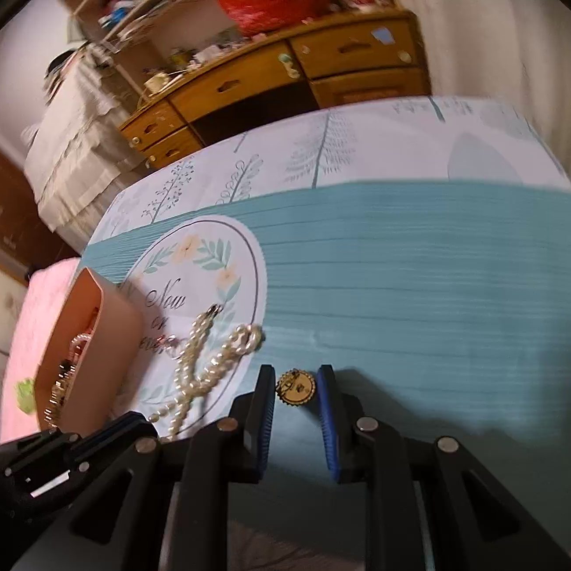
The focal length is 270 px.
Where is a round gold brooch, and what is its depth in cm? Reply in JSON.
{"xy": [296, 387], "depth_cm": 12.3}
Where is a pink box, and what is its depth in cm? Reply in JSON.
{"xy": [92, 343], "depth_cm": 15.8}
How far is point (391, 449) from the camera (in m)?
0.07
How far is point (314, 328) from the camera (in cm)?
14.4
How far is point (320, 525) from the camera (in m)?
0.10
